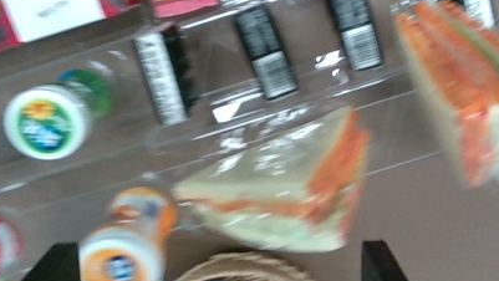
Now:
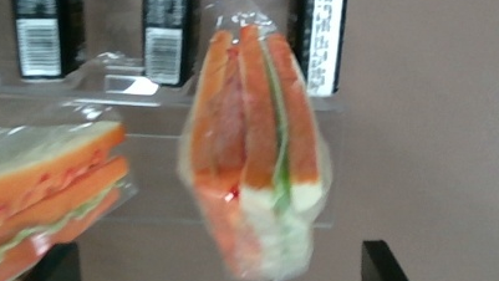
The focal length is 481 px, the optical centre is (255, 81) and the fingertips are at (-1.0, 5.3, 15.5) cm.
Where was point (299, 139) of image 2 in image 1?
out of view
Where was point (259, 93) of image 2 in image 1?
[461, 44]
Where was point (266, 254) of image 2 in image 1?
out of view
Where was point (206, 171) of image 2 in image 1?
[464, 105]
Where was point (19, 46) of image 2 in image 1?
[260, 79]
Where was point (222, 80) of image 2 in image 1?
[427, 45]
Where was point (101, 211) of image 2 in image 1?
[365, 168]
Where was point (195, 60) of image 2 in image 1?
[381, 42]
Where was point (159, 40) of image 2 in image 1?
[356, 37]
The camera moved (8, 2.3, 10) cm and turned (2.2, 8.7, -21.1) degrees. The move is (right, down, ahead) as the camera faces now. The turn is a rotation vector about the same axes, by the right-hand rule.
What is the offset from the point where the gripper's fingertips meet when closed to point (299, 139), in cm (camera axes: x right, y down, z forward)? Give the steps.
In image 1: out of view, so can't triangulate
Depth ~ 18.5 cm
Right of the camera = (x - centre x) * depth / focal length = (299 - 255) * 18.5 / 481 = 1.7 cm
Down from the camera = (y - centre y) * depth / focal length = (139 - 81) * 18.5 / 481 = 2.2 cm
Offset = (right, down, depth) - fingertips = (1.7, 2.2, 18.5) - (-1.0, 5.3, 15.5) = (2.7, -3.1, 3.0) cm
If I closed now, would that point be between the fingertips? no
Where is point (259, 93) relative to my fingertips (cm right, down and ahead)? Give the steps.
In image 1: (461, 44)
Lens distortion: small
Corrected for the turn = (461, 44) rotated by (-2.2, -8.7, 21.1) degrees = (377, 123)
Disparity in x = 377 - 259 = 118 px
Pixels from centre = 377 - 255 = 122 px
Depth = (focal length * move right - pixels from centre * move ahead) / disparity = (481 * 8 - 122 * 10) / 118 = (3848 - 1220) / 118 = 2628 / 118 = 22.3 cm
Right of the camera = (x - centre x) * depth / focal length = (259 - 255) * 22.3 / 481 = 0.2 cm
Down from the camera = (y - centre y) * depth / focal length = (93 - 81) * 22.3 / 481 = 0.6 cm
Offset = (right, down, depth) - fingertips = (0.2, 0.6, 22.3) - (-1.0, 5.3, 15.5) = (1.2, -4.7, 6.8) cm
If I closed now, would that point be between the fingertips? no
